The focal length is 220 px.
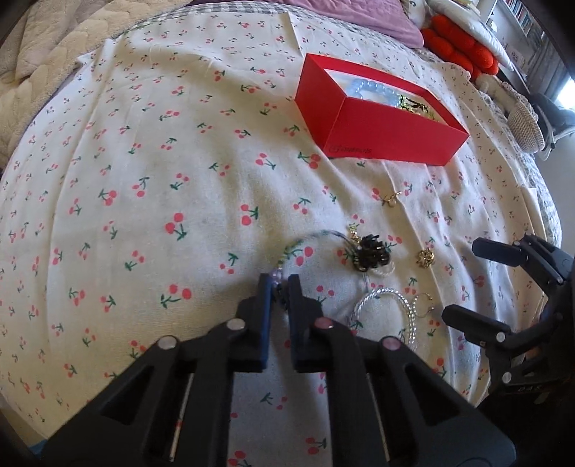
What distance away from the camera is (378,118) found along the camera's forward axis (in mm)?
139

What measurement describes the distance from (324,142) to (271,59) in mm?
169

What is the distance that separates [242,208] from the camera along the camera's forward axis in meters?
0.14

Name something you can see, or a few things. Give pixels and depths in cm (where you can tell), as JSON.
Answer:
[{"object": "small gold earring", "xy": [391, 199], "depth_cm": 16.5}, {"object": "gold charm", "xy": [425, 257], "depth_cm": 14.2}, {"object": "clear twisted bangle", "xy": [408, 308]}, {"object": "thin braided bracelet", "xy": [295, 246]}]

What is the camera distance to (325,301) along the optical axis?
0.398ft

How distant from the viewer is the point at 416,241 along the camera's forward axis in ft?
0.50

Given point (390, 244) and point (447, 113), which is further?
point (447, 113)

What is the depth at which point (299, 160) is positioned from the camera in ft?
0.53

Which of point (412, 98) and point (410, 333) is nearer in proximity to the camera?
point (410, 333)

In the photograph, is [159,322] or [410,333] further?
[410,333]

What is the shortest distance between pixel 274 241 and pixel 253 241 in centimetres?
1.2

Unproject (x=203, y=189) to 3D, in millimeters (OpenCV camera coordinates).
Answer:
(-49, -24, 137)

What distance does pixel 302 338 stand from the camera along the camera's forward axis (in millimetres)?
74

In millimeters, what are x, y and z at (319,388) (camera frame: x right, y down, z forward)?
(23, 91, 98)

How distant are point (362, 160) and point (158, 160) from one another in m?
0.17

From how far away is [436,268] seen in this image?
145mm

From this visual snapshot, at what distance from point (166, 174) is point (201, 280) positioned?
8.0cm

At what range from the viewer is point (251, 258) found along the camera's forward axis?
0.411 feet
